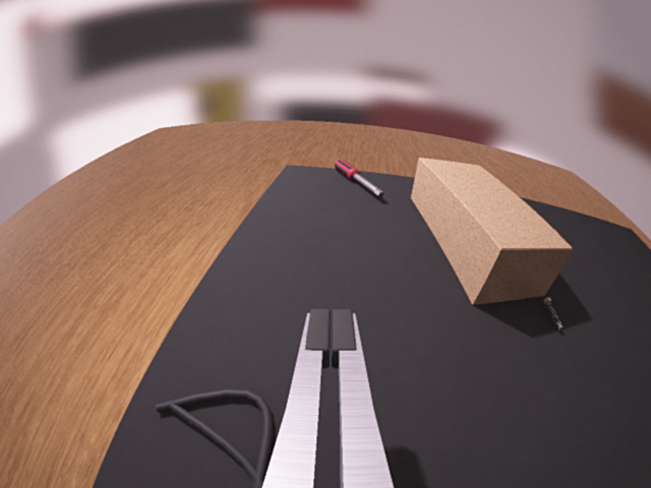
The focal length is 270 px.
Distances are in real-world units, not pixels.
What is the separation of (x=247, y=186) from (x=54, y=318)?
1691 mm

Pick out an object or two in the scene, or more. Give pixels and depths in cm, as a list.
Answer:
- box (487, 232): 17.0 cm
- screwdriver (355, 176): 35.2 cm
- bolt (551, 312): 16.8 cm

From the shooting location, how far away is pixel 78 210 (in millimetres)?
1770

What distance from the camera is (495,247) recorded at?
159mm

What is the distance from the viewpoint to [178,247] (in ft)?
4.591

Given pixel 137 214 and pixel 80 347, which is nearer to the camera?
pixel 80 347

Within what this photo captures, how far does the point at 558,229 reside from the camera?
0.295 metres

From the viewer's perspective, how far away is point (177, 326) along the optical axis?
0.162m

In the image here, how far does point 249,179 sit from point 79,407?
6.615 feet

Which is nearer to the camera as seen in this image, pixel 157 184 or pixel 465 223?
pixel 465 223

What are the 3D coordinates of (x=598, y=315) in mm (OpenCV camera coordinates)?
(277, 73, 163)

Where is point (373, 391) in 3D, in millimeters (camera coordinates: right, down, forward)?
(27, 84, 134)

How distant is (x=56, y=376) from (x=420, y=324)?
1418 millimetres

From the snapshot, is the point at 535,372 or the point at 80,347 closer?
the point at 535,372

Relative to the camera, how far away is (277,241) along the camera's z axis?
9.71 inches

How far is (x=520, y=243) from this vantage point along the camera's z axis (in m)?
0.159

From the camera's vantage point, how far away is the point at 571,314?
0.169m

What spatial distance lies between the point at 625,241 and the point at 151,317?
1.570 m
